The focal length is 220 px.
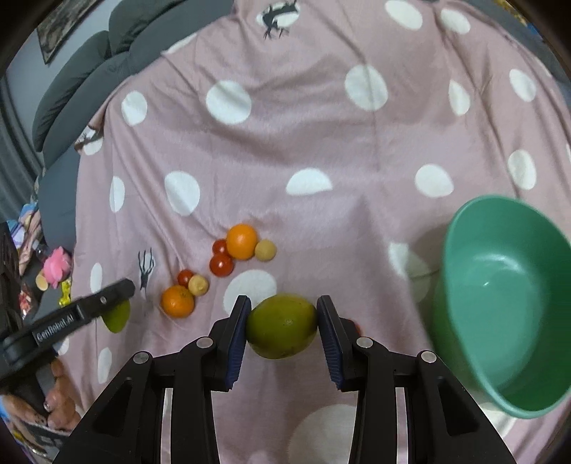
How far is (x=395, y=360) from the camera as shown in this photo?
6.9 cm

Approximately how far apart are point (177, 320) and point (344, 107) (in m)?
0.365

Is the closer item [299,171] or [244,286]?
[244,286]

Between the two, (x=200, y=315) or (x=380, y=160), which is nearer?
(x=200, y=315)

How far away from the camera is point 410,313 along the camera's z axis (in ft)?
0.484

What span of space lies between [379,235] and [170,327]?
0.266 meters

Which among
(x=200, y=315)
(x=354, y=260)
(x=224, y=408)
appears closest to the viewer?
(x=224, y=408)

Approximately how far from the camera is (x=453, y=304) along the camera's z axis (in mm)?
101

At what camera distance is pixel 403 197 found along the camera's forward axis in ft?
0.909

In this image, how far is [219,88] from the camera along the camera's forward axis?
24.6cm

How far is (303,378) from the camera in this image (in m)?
0.164

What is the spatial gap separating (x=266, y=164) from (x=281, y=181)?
0.036m

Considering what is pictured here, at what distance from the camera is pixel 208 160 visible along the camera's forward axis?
311 millimetres

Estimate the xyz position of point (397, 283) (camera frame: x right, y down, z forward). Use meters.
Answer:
(0.097, 0.033, 0.170)

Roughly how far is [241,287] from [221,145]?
0.697ft

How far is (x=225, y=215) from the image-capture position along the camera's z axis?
0.301 m

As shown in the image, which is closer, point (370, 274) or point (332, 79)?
point (370, 274)

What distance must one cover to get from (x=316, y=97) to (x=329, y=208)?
15.8 cm

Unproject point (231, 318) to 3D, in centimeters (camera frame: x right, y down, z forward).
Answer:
(-2.4, 3.4, 9.6)

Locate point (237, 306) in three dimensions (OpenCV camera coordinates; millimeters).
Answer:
(-23, 31, 106)

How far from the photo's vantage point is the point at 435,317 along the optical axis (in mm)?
138

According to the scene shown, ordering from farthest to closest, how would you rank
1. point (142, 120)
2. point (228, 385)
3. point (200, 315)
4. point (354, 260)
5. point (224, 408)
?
point (142, 120), point (200, 315), point (354, 260), point (224, 408), point (228, 385)

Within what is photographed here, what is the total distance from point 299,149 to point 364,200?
124mm
